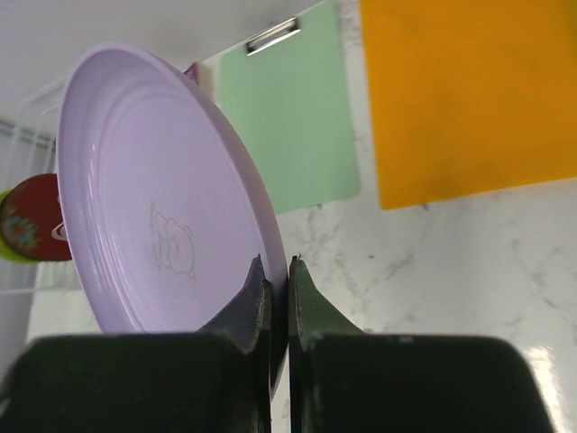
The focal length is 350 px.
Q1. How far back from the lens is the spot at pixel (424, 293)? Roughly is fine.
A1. 36 centimeters.

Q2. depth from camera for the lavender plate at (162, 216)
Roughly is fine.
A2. Maybe 20 centimeters.

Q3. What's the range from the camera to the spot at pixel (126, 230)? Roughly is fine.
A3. Roughly 22 centimeters from the viewpoint.

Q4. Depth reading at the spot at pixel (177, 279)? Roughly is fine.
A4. It's about 20 centimeters away.

